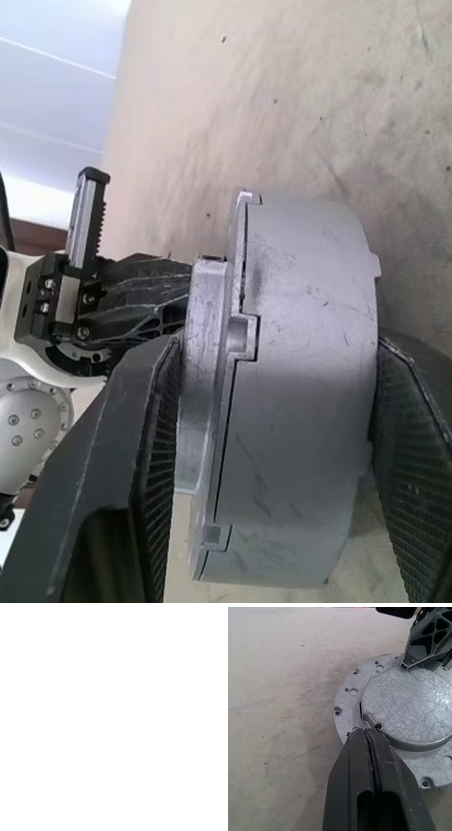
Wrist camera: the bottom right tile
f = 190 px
Q: How far from the camera would you say the surface at (315,809) is?
A: 4.0 in
Q: Please estimate how far the surface at (329,703) lies from the lid at (412,705).
A: 3.3 in
Q: Which would the camera see as farther away: the surface at (353,720) or the surface at (329,703)?
A: The surface at (329,703)
Q: Say the depth of the lid at (412,705).
A: 4.1 in
Q: the depth at the surface at (440,731)?
A: 3.8 in
Q: Estimate the distance from the camera to the surface at (373,704).
A: 4.2 in
